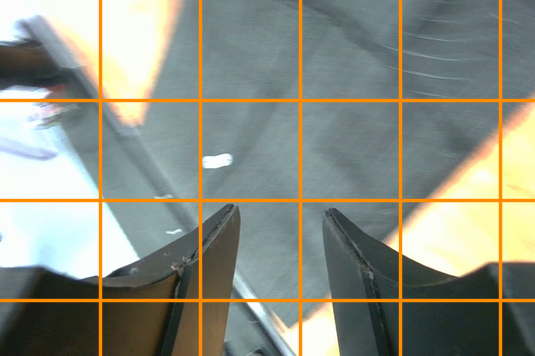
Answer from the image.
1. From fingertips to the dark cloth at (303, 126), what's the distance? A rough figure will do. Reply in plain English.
Distance from the fingertips to the dark cloth at (303, 126): 154 millimetres.
